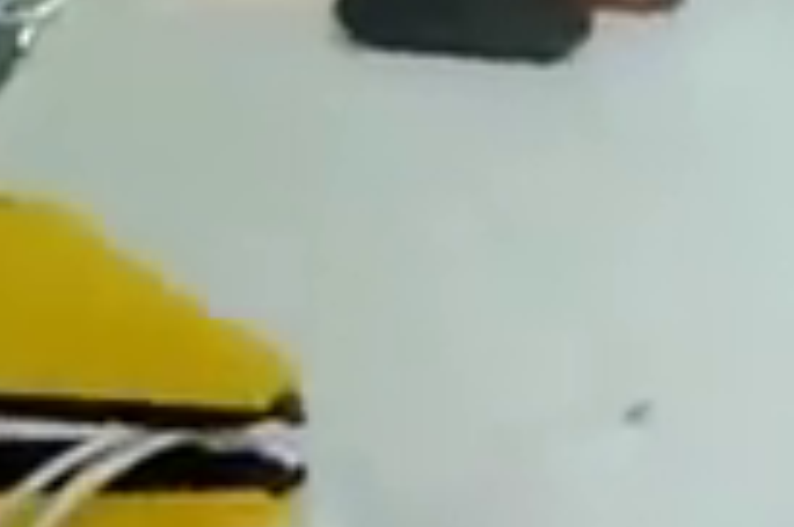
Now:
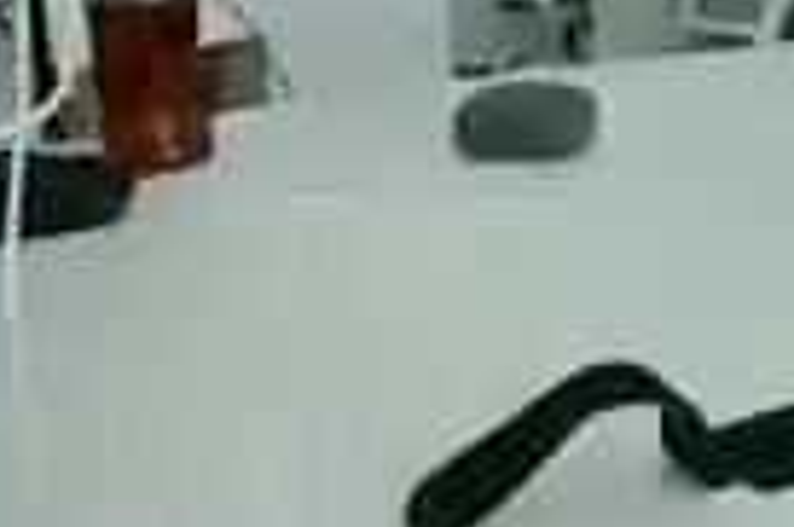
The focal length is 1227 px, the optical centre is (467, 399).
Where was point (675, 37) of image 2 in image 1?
out of view
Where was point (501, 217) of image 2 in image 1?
out of view
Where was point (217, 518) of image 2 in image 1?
out of view
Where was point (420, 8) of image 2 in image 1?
out of view
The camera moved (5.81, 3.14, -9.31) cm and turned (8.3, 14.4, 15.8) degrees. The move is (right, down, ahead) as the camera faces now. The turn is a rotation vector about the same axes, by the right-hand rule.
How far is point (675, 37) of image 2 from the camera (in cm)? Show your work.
In image 1: out of view, so can't triangulate
Estimated depth ≈ 368.0 cm
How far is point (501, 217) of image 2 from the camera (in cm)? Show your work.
In image 1: out of view, so can't triangulate
Estimated depth ≈ 52.5 cm
